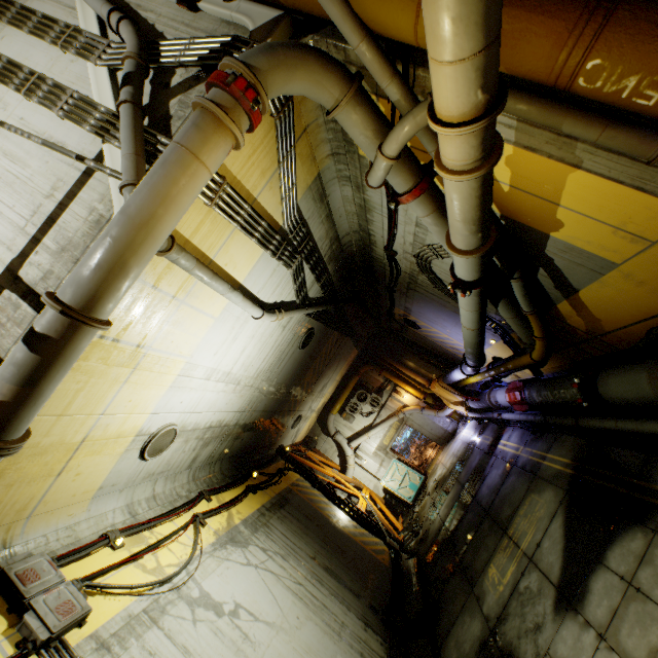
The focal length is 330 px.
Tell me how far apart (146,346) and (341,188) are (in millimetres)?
5098

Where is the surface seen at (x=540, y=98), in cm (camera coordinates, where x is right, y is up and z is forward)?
(210, 230, 327)

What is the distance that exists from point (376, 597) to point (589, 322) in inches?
351

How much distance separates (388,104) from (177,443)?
7622 mm

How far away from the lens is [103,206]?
420 centimetres

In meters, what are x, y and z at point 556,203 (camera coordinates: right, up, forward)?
(3.09, 1.71, 4.46)

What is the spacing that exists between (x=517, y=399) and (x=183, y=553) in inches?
371

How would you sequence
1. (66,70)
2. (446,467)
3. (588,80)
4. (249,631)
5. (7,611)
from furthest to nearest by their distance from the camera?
(446,467) > (249,631) > (66,70) > (7,611) > (588,80)

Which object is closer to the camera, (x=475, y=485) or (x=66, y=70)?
(x=66, y=70)

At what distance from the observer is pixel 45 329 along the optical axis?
3.19m

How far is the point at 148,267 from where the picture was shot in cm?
430

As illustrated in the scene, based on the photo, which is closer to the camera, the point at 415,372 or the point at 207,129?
the point at 207,129

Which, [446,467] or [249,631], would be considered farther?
[446,467]

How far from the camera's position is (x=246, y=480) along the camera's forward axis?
10789mm

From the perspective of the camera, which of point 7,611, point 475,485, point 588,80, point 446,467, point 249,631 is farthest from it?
point 446,467

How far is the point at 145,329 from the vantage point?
4.81 m

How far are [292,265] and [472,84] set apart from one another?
204 inches

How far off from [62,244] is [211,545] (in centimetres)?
655

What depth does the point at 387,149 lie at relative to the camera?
13.7 ft

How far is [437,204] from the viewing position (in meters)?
5.02

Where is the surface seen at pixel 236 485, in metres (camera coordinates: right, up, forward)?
(-2.86, -4.87, 10.21)

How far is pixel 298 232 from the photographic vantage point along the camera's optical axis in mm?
6898

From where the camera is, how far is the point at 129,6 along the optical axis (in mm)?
5043
